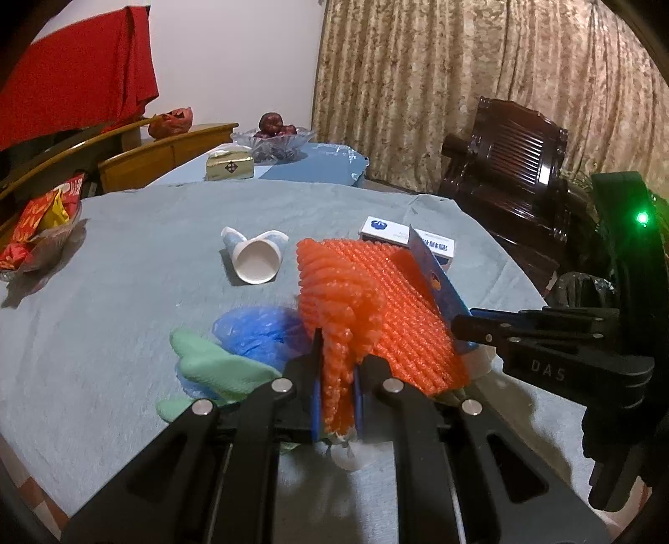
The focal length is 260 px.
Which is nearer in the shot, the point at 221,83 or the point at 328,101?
the point at 221,83

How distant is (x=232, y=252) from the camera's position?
10.05 inches

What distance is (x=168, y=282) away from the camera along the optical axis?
26.4 centimetres

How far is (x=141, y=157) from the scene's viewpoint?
839 millimetres

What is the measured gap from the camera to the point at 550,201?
3.485 ft

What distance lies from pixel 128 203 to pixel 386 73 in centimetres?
219.1

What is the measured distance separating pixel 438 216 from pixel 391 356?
369 mm

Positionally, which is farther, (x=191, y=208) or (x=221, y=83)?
(x=221, y=83)

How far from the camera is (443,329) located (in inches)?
6.75

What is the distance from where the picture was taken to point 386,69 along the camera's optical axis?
5.426ft

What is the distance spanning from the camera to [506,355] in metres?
0.110

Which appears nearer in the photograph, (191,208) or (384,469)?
(384,469)

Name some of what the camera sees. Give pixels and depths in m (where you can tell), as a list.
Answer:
- dark wooden chair [510,167]: 1.356 m
- blue plastic bag [255,331]: 0.171 m
- tissue pack [230,165]: 0.529 m
- snack bowl [38,234]
- green wrapper [213,368]: 0.112 m
- crushed paper cup [257,257]: 0.261 m

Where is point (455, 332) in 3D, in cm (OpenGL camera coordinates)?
(8.4, -4.1, -16.4)

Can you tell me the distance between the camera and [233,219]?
389 millimetres

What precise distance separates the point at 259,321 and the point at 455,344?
0.465 feet

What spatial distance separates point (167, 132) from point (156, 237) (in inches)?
42.34

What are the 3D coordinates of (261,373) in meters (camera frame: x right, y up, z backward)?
(-0.041, -0.053, -0.128)
